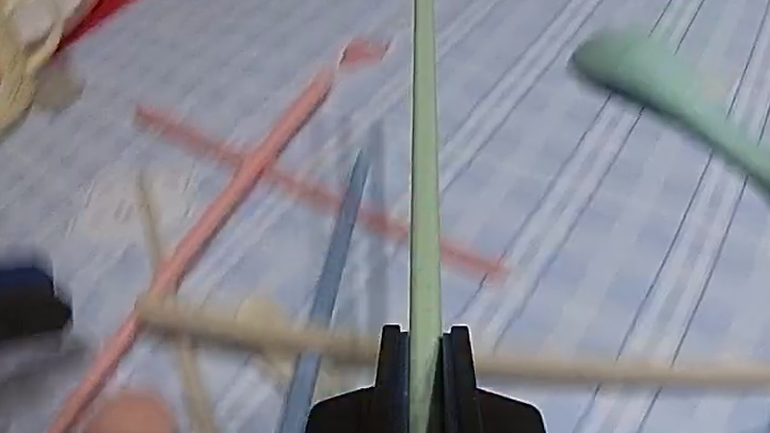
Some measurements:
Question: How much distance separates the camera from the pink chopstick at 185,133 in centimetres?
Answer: 31.4cm

